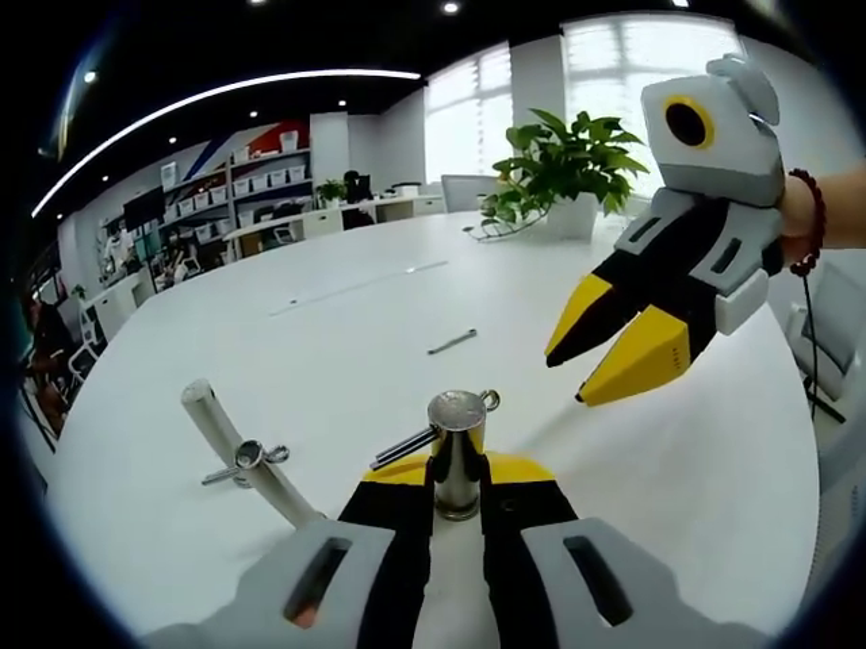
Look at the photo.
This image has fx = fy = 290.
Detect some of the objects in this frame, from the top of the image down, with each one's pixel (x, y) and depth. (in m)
- window blind: [468, 104]; 2.913 m
- white storage bin: [288, 141]; 3.550 m
- green potted plant: [559, 172]; 0.571 m
- white storage bin: [276, 177]; 3.659 m
- white storage bin: [241, 187]; 3.321 m
- gray office chair: [460, 192]; 1.514 m
- green potted plant: [330, 192]; 2.760 m

